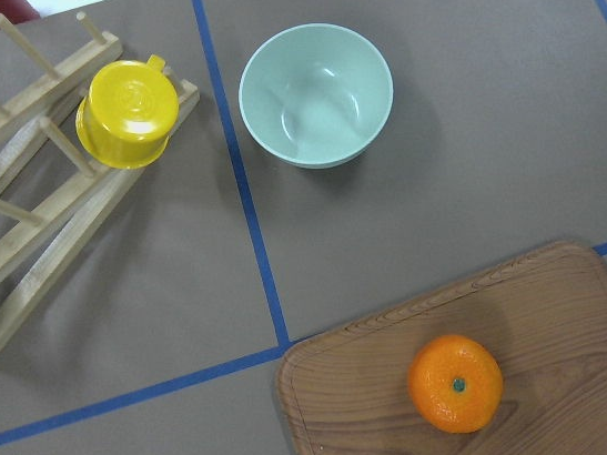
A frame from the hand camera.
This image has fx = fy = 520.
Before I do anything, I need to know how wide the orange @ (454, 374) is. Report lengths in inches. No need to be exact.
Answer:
Around 3 in.
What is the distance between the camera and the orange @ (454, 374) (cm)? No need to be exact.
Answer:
Around 37 cm.
